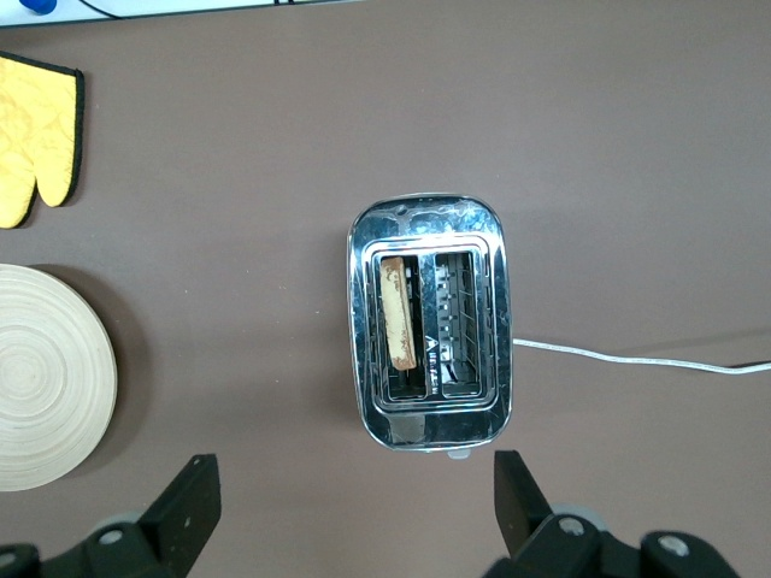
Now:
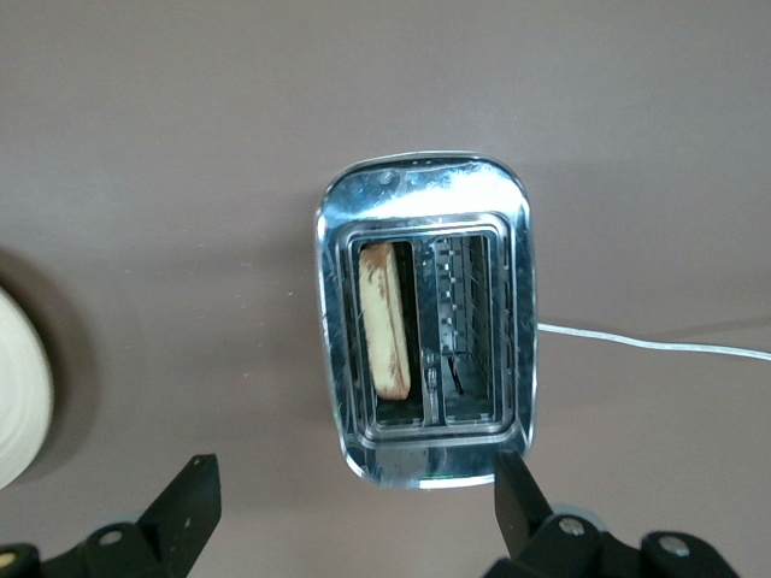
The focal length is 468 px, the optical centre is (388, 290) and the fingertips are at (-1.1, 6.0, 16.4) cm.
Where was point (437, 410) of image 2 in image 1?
[437, 385]
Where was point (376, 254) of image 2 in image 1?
[392, 262]
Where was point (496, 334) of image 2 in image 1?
[481, 325]
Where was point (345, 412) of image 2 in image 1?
[364, 386]
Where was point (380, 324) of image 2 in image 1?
[395, 308]
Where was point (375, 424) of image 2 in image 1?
[388, 399]
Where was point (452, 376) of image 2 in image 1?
[449, 373]
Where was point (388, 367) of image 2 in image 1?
[400, 342]
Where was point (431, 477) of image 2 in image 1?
[433, 443]
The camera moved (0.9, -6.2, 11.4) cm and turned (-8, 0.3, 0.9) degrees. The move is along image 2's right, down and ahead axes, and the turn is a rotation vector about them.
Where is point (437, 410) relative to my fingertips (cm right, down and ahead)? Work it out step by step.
Same point in image 1: (437, 385)
Lens distortion: small
Without the rotation = (437, 385) rotated by (8, -0.3, -0.9) degrees = (435, 318)
Parallax in y = 318 - 410 = -92 px
Pixels from centre = 318 - 290 = 28 px
Depth = (focal length * move down - pixels from centre * move ahead) / parallax = (468 * (-6.2) - 28 * 11.4) / (-92) = (-2901.6 - 319.2) / (-92) = -3220.8 / (-92) = 35.0 cm
Right of the camera = (x - centre x) * depth / focal length = (437 - 388) * 35.0 / 468 = 3.7 cm
Down from the camera = (y - centre y) * depth / focal length = (410 - 290) * 35.0 / 468 = 9.0 cm
From the fingertips = (right, down, depth) - fingertips = (3.7, 9.0, 35.0) - (-1.1, 6.0, 16.4) = (4.8, 3.0, 18.6) cm
Is that point where the fingertips would close? no
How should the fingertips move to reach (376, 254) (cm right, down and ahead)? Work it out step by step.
Same point in image 1: (392, 262)
Lens distortion: small
Without the rotation = (392, 262) rotated by (8, -0.3, -0.9) degrees = (389, 195)
Parallax in y = 195 - 254 = -59 px
Pixels from centre = 195 - 290 = -95 px
Depth = (focal length * move down - pixels from centre * move ahead) / parallax = (468 * (-6.2) - (-95) * 11.4) / (-59) = (-2901.6 - (-1083)) / (-59) = -1818.6 / (-59) = 30.8 cm
Right of the camera = (x - centre x) * depth / focal length = (376 - 388) * 30.8 / 468 = -0.8 cm
Down from the camera = (y - centre y) * depth / focal length = (254 - 290) * 30.8 / 468 = -2.4 cm
From the fingertips = (right, down, depth) - fingertips = (-0.8, -2.4, 30.8) - (-1.1, 6.0, 16.4) = (0.3, -8.4, 14.4) cm
Is that point where the fingertips would close? no
